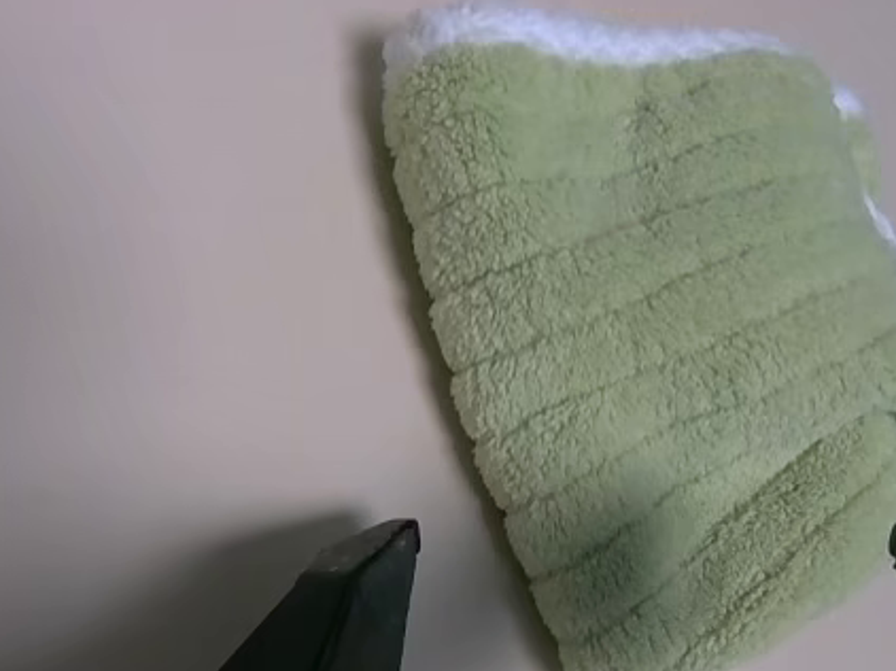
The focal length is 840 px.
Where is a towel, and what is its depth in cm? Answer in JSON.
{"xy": [684, 366], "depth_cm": 15.6}
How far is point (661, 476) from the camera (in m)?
0.153
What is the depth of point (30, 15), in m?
0.103
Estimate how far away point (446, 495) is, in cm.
14.2
